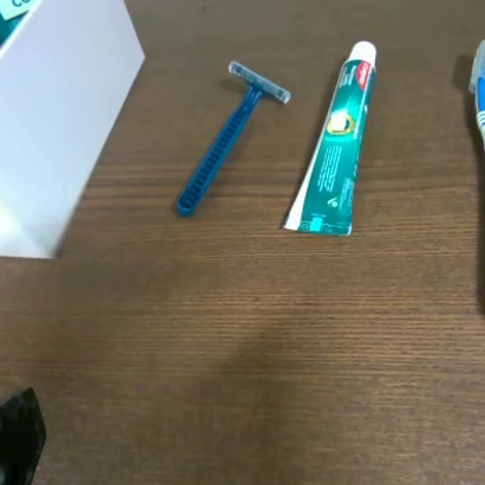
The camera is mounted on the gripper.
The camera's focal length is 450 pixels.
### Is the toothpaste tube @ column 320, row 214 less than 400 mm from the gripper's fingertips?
yes

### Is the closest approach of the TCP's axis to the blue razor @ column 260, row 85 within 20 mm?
no

